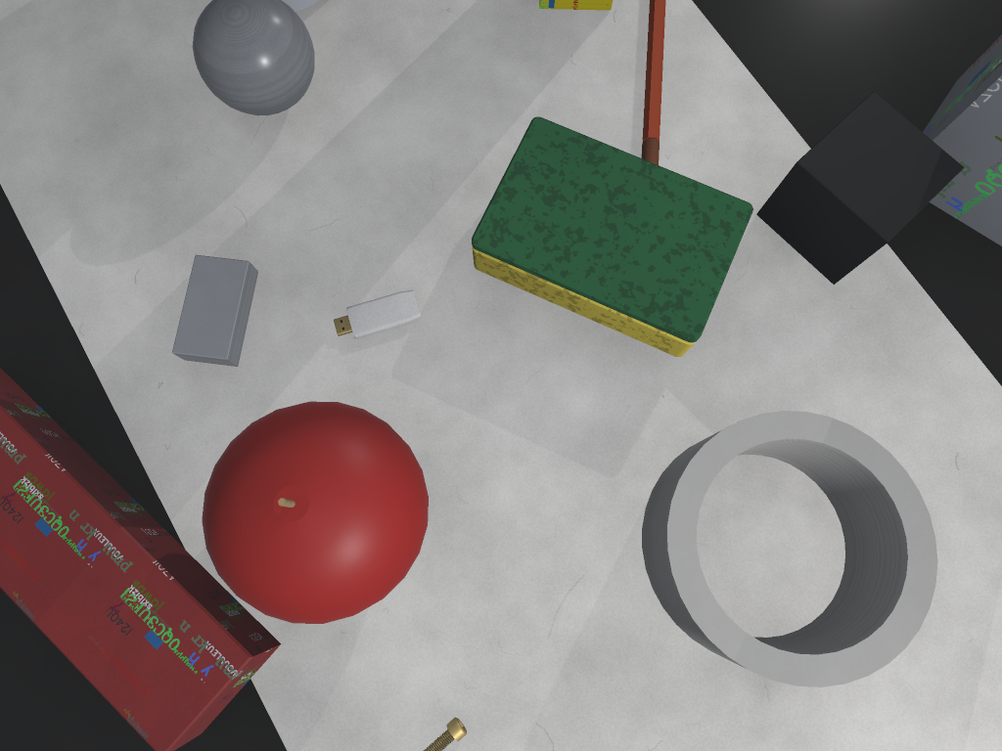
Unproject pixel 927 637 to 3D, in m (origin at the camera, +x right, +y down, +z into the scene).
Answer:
(0.176, 0.108, 0.297)

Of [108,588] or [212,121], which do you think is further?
[212,121]

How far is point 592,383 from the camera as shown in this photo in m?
0.321

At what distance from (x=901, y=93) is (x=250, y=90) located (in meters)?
0.314

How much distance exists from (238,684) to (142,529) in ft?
0.236

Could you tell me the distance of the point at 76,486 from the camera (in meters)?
0.275

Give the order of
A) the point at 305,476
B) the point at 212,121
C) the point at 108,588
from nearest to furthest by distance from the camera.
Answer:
the point at 305,476 < the point at 108,588 < the point at 212,121

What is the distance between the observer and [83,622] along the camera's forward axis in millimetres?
264

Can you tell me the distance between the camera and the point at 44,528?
0.271 metres

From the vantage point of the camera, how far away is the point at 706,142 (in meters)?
0.349

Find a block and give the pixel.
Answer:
(215, 311)

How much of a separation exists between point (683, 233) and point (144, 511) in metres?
0.258

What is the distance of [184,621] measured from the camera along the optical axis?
0.865 ft

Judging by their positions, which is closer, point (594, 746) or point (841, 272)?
point (594, 746)

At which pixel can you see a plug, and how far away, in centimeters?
(379, 315), 32.3 centimeters

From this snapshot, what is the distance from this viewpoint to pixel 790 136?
13.78 inches

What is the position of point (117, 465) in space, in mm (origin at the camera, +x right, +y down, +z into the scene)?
(-168, 40, 315)

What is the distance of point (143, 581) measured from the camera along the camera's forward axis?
267mm

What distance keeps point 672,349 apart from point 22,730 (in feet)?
1.022
